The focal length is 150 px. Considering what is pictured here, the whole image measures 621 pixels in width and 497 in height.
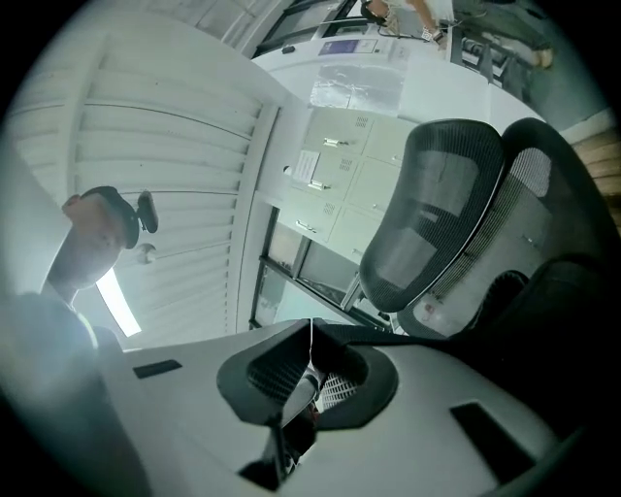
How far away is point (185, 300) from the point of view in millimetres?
1683

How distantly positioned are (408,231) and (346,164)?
0.721m

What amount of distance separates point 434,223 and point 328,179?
30.61 inches

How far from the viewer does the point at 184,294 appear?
164.8cm

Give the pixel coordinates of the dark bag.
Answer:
[559, 315]

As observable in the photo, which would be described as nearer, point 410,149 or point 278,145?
point 410,149

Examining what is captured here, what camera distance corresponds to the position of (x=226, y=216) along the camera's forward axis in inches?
71.40

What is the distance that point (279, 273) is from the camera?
7.061 feet

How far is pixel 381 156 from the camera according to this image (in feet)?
2.293

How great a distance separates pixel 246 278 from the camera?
2306 millimetres

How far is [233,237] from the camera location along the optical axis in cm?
200.8

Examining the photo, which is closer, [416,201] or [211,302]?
[416,201]

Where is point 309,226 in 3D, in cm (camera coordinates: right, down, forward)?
(-1.4, -13.5, 99.8)

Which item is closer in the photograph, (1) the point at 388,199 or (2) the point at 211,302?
(1) the point at 388,199

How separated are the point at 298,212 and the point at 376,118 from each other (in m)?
0.780

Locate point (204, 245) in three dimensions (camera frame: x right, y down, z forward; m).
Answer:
(-1.404, -0.016, 1.685)

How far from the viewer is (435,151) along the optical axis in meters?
0.149

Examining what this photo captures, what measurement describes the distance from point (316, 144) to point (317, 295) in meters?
1.681
